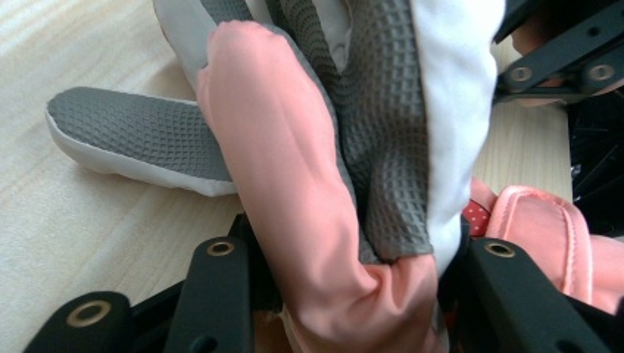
[request] Please tell me the depth of the spot at pixel (x=91, y=171) as seen from the camera.
[A] 16.1 centimetres [B] 10.3 centimetres
[reply] [B] 10.3 centimetres
[request] Say whether the spot at pixel (x=214, y=109) is located less than 2.6 centimetres from the camera that shot this.
[A] No [B] Yes
[reply] [A] No
[request] Please tell me the depth of the spot at pixel (x=43, y=97) as seen from the camera.
[A] 10.5 centimetres [B] 48.6 centimetres [C] 22.6 centimetres
[reply] [A] 10.5 centimetres
[request] Give the depth of the spot at pixel (x=161, y=272) relative to the camera.
[A] 10.1 centimetres [B] 21.3 centimetres [C] 4.8 centimetres
[reply] [A] 10.1 centimetres
[request] Could you estimate how far the spot at pixel (x=414, y=293) is from the camera?
[A] 2.1 centimetres [B] 3.7 centimetres [C] 6.6 centimetres
[reply] [C] 6.6 centimetres
[request] Say how far the spot at pixel (x=333, y=87) is from the spot at pixel (x=43, y=97).
[A] 10.0 centimetres [B] 5.2 centimetres
[reply] [A] 10.0 centimetres
[request] Find the distance between the spot at pixel (x=374, y=181) and the camera.
[A] 6.9 centimetres [B] 19.7 centimetres [C] 33.4 centimetres [D] 11.7 centimetres
[reply] [A] 6.9 centimetres
